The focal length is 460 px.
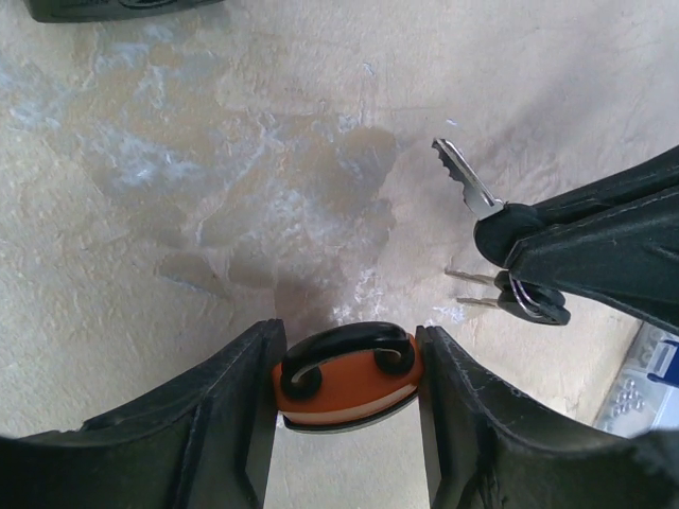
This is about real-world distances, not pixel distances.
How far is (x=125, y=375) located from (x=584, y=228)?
141 millimetres

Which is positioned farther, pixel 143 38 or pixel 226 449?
pixel 143 38

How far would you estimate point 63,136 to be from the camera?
12.9 centimetres

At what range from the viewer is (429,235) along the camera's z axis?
0.629 feet

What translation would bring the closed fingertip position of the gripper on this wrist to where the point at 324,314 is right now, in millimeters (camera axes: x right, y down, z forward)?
(-10, -3, 23)

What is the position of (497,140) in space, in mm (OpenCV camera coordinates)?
(73, -53, 207)

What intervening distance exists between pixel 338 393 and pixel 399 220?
85 mm

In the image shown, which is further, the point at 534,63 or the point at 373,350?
the point at 534,63

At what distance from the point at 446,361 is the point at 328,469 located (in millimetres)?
98

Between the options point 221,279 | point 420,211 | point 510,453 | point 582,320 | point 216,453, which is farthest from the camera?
point 582,320

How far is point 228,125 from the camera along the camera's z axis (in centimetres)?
14.9

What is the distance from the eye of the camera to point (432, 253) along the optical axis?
0.19m

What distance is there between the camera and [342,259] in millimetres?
173

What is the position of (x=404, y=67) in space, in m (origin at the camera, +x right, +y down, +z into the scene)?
(0.026, -0.074, 0.179)

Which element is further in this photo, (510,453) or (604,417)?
(604,417)

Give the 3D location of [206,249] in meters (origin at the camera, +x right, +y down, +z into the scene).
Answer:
(-0.042, -0.002, 0.149)

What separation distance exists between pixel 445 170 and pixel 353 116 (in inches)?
1.91

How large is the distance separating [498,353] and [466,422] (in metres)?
0.16

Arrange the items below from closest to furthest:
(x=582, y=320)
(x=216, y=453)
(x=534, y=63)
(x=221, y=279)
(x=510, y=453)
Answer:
(x=510, y=453) → (x=216, y=453) → (x=221, y=279) → (x=534, y=63) → (x=582, y=320)

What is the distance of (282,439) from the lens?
0.17 meters

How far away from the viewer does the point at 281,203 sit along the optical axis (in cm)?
16.0

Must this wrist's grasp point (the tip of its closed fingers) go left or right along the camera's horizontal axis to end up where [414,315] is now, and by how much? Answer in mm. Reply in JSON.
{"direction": "right", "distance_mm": 28}

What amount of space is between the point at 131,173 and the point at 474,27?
15.3 cm

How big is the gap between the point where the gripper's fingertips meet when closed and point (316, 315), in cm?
2.5

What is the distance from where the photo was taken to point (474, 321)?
20.9 cm

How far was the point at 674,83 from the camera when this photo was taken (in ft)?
0.92

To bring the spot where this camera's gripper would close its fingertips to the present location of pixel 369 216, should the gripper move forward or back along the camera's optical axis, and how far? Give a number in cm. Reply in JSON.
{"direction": "forward", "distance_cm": 2.9}
